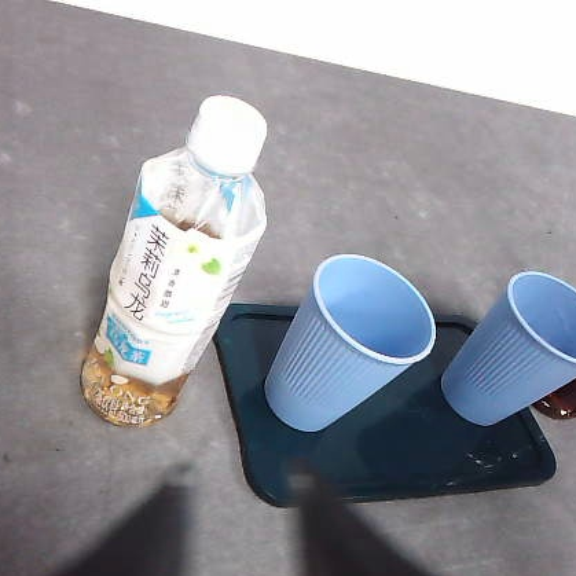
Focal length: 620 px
vertical gripper-frame offset to the bottle seen at (197, 216)? Measure in inches. A rough figure will do. -> up 1
For alignment with the bottle seen at (197, 216), is a left correction of the hand required? (yes/no) -> Yes
how far in front of the tool tip is the tray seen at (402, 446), along the approach
Measure in inches. A rough figure will do. -> 12
Would you need to slide right to line up with the tray? (yes/no) -> Yes
the depth at the bottle seen at (197, 216)? Measure in inches. A rough figure will do. -> 11
